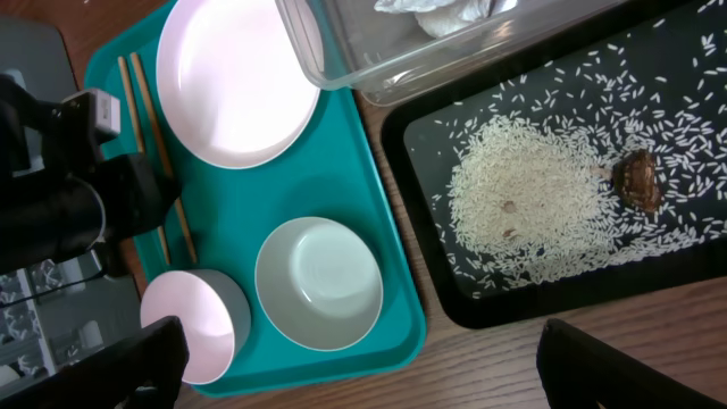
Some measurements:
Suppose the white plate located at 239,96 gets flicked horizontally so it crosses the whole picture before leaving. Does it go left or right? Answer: Right.
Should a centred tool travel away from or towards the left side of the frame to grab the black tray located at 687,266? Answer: Away from.
